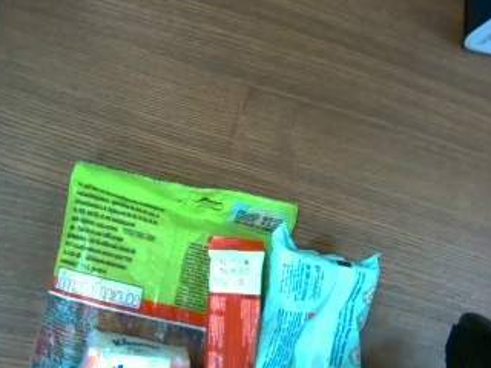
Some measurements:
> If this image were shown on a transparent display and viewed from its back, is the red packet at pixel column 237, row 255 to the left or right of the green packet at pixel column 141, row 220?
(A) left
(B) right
A
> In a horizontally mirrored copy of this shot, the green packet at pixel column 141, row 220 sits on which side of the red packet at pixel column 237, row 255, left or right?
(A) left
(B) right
B
